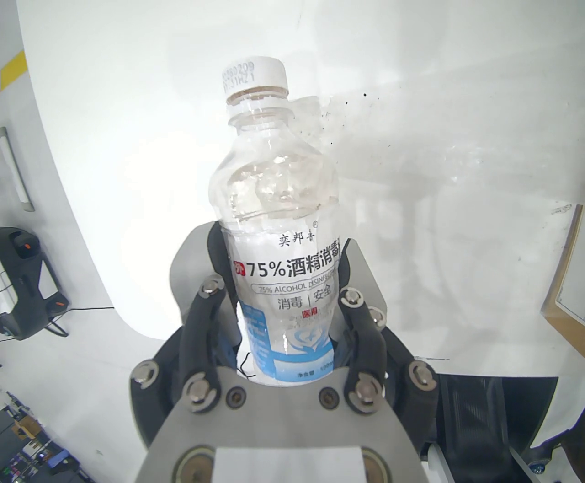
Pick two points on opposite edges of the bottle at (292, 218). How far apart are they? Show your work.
True size ~ 5.4 cm
Edges: (220, 222), (334, 216)
Size in the image = sqrt((334 - 220)**2 + (222 - 216)**2) = 114 px
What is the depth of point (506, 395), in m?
0.52
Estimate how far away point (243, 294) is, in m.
0.11
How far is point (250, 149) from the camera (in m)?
0.10
